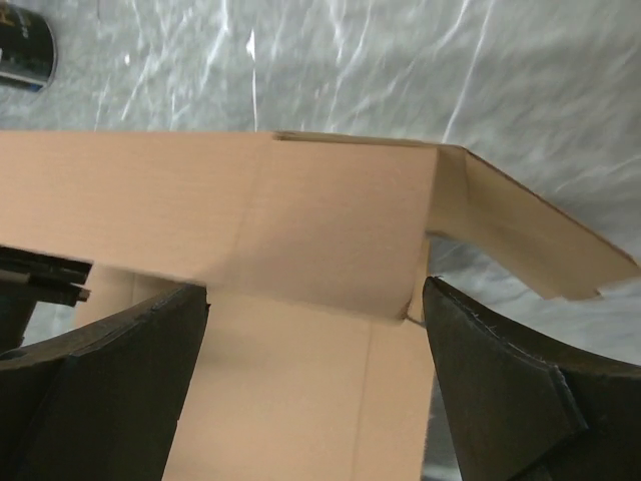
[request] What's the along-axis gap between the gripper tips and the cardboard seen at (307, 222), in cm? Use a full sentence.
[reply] Counting only the direction the gripper points, the cardboard seen at (307, 222) is ahead of the jaw tips by 0.6 cm.
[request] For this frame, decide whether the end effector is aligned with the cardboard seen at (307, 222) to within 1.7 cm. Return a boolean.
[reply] false
